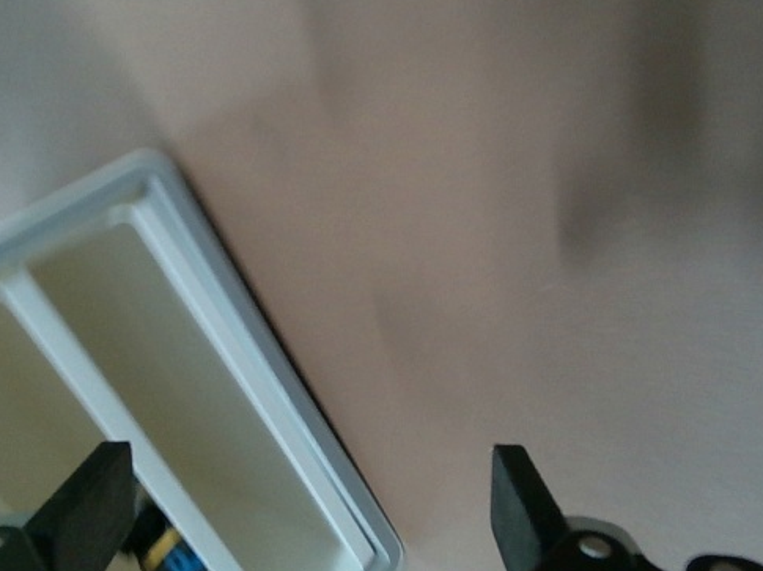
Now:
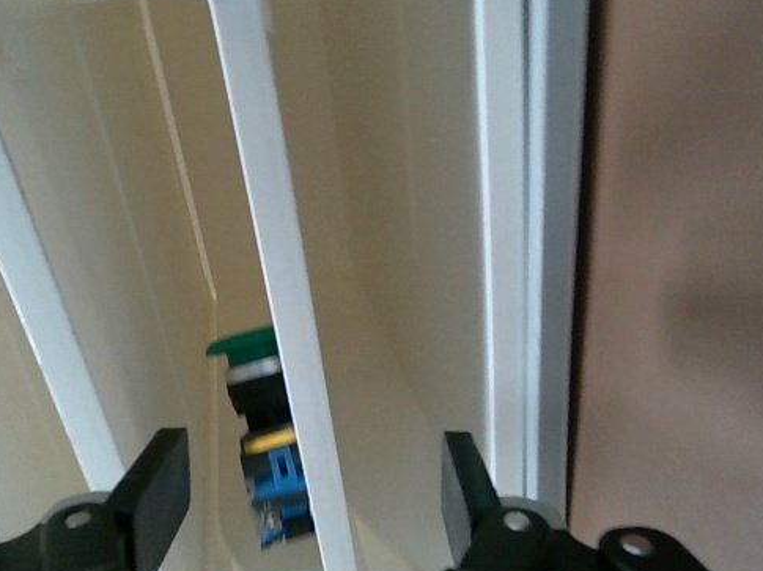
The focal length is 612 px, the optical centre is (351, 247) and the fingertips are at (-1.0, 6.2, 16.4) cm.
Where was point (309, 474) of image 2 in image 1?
[199, 548]
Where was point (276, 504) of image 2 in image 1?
out of view
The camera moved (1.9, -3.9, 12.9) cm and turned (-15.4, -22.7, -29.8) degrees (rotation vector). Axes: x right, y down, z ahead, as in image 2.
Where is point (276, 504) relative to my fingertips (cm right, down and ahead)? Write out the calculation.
Match in image 1: out of view, so can't triangulate
Depth ≈ 22.0 cm
Right of the camera = (x - centre x) * depth / focal length = (276 - 351) * 22.0 / 612 = -2.7 cm
Down from the camera = (y - centre y) * depth / focal length = (504 - 247) * 22.0 / 612 = 9.2 cm
Offset = (right, down, depth) - fingertips = (-2.7, 9.2, 22.0) - (-1.0, 6.2, 16.4) = (-1.7, 3.0, 5.6) cm
Between the fingers? no
